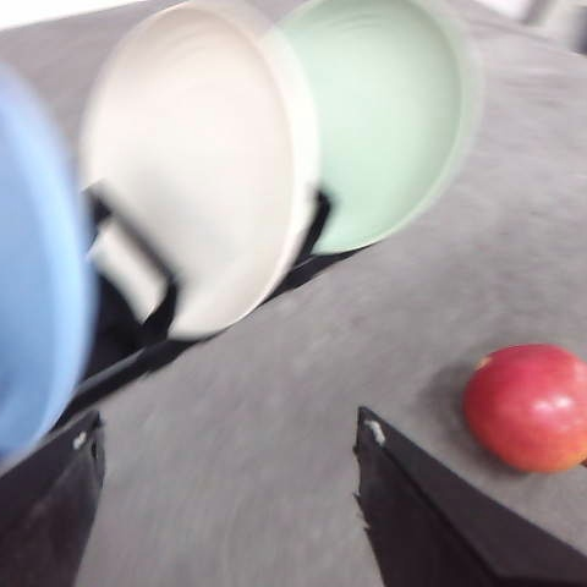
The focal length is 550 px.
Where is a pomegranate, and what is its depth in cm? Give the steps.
Pixel: (535, 400)
Opposite edges: (535, 345), (535, 471)
Apparent size = 471 - 345 = 126 px
Physical size ≈ 7.7 cm
Depth = focal length * physical size / apparent size = 550 * 7.7 / 126 = 33.6 cm
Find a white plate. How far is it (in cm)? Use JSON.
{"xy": [199, 140], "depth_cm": 37.8}
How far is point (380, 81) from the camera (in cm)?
44.5
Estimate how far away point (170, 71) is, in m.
0.38
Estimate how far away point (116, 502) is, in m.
0.33
